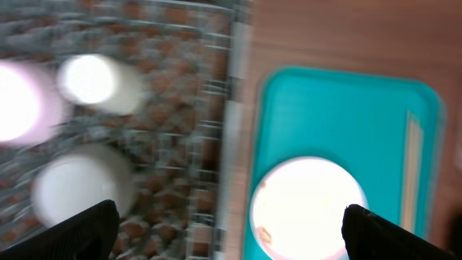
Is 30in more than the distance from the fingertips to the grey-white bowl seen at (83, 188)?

yes

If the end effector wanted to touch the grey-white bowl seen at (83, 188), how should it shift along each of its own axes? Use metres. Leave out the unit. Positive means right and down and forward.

(-0.182, 0.117, 0.153)

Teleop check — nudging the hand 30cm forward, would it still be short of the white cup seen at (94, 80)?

no

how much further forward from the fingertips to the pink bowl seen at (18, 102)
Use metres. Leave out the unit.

0.191

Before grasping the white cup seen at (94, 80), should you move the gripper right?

no

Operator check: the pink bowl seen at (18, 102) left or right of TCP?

left

